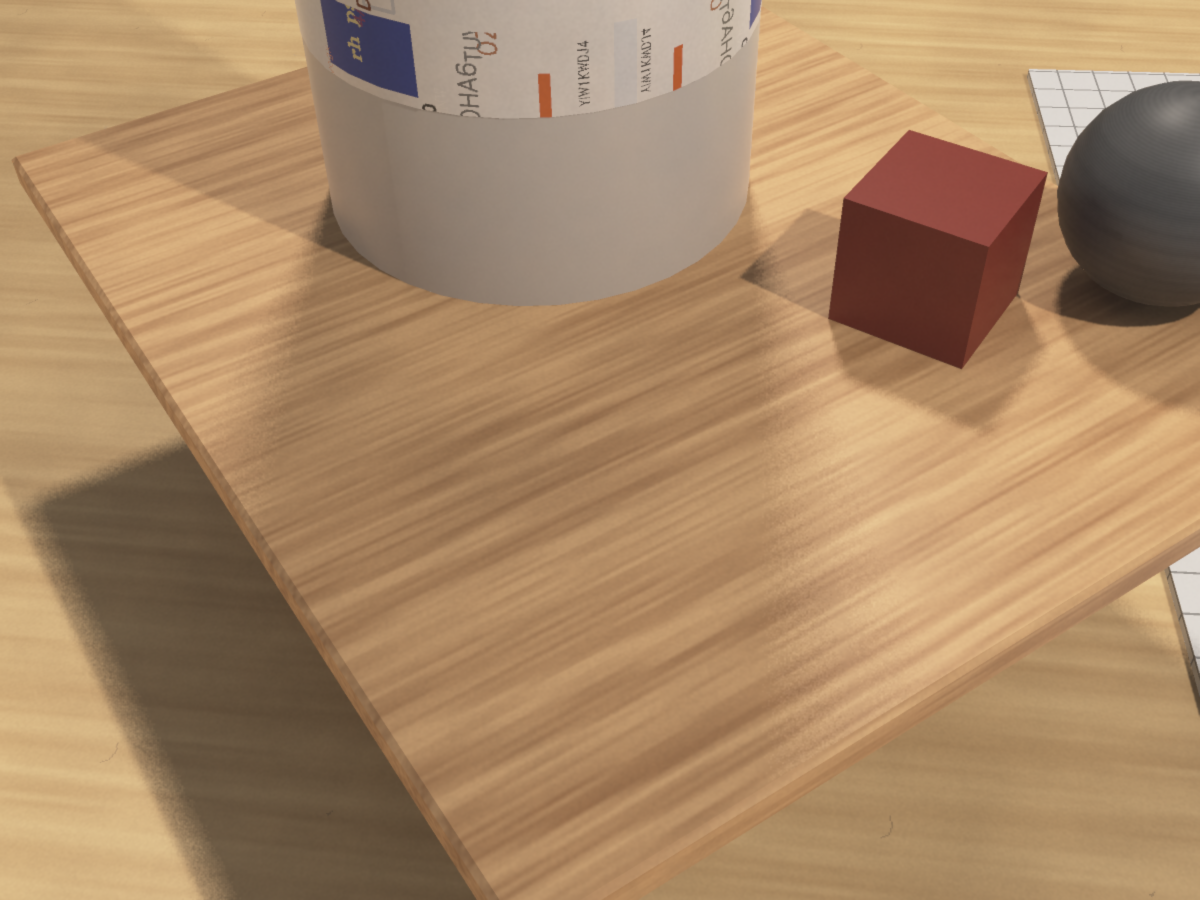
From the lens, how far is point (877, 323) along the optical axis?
0.813ft

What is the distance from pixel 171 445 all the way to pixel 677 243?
0.481 feet

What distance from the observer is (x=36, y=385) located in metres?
0.35

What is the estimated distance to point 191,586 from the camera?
302 millimetres

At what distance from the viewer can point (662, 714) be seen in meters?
0.19

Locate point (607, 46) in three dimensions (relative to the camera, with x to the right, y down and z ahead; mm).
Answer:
(1, -66, 224)

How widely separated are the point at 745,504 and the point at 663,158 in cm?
6.7

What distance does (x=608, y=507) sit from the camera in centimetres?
22.0

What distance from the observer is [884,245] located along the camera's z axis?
0.776ft

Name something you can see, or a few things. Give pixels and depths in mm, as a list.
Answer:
- cube (934, 246): 231 mm

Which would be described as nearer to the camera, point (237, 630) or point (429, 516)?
point (429, 516)

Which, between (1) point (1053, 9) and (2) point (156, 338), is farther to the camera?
(1) point (1053, 9)

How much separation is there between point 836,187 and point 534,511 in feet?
0.36

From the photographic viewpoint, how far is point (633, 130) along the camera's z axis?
0.24m

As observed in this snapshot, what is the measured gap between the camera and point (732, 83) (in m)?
0.25

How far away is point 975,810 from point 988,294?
9.8 centimetres

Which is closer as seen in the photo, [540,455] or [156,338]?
[540,455]

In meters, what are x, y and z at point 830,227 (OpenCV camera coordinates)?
(0.046, -0.045, 0.275)
